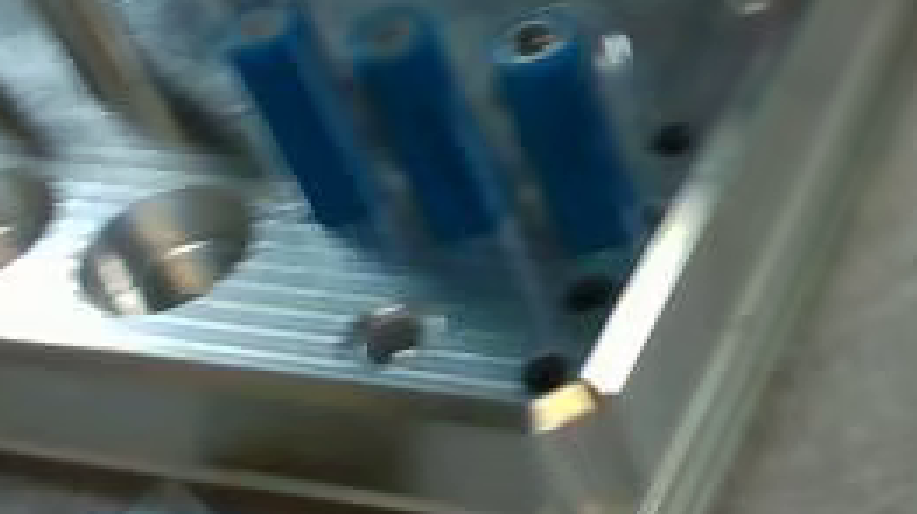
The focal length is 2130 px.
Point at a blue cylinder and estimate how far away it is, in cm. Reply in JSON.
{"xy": [397, 50], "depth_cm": 39.3}
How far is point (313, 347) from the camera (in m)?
0.42
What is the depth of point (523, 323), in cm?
41.2
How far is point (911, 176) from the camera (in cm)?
50.5
